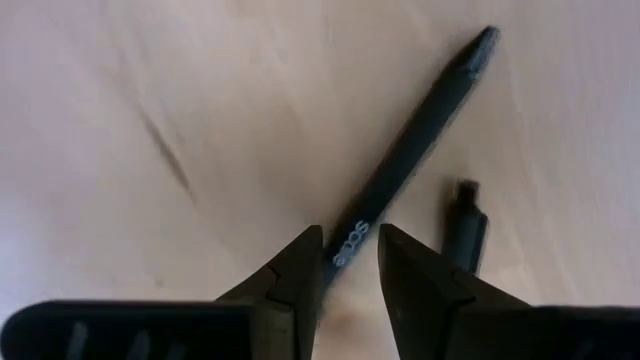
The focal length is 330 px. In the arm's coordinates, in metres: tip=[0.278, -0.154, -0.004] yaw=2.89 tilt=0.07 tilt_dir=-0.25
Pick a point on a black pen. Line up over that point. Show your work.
Black pen: pixel (458, 78)
Spot straight below the gripper: (352, 240)
Error right in the picture: about 0.027 m
Error up in the picture: about 0.052 m
Picture right, in the arm's axes = (cos(yaw), sin(yaw)) = (cos(2.89), sin(2.89)) = (-0.969, 0.249)
Picture up, in the arm's axes = (-sin(yaw), cos(yaw)) = (-0.249, -0.969)
Move = error right * picture right + error up * picture up = 0.027 * (-0.969, 0.249) + 0.052 * (-0.249, -0.969) = (-0.039, -0.044) m
Target = tip + move = (0.278, -0.154) + (-0.039, -0.044) = (0.239, -0.198) m
Length of the move = sqrt((-0.039)^2 + (-0.044)^2) = 0.059 m
Lined up before moving (within 0.02 m)? 0.059 >= 0.02, so no
